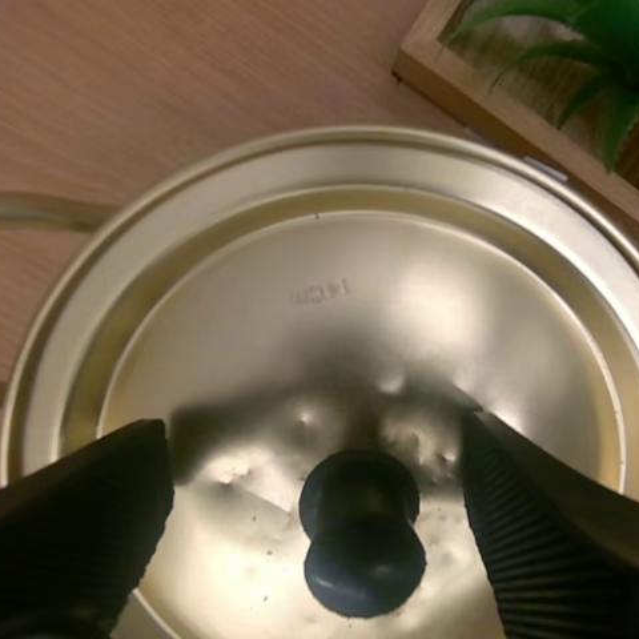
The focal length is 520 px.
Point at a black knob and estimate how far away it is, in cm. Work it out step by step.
Pixel: (358, 531)
Endpoints: (309, 538), (414, 528)
Span in the image = sqrt((414 - 309)**2 + (538 - 528)**2) = 105 px
Actual span ~ 2.2 cm
Depth = focal length * actual span / span in the image = 520 * 2.2 / 105 = 10.9 cm
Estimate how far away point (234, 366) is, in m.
0.134
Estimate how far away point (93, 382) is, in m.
0.124
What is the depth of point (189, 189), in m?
0.112
